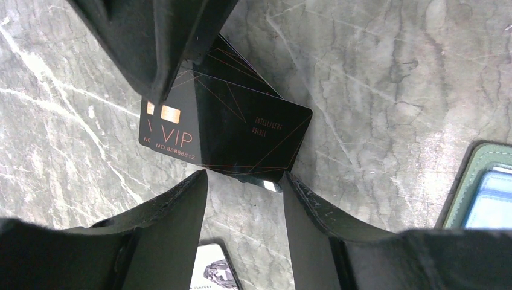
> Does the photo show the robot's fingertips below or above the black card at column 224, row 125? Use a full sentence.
The robot's fingertips appear below the black card at column 224, row 125 in the photo.
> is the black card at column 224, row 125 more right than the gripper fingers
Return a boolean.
false
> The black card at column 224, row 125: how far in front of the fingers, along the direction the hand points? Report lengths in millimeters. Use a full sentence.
Depth-wise, along the approach, the black card at column 224, row 125 lies in front of the fingers by 24 mm.
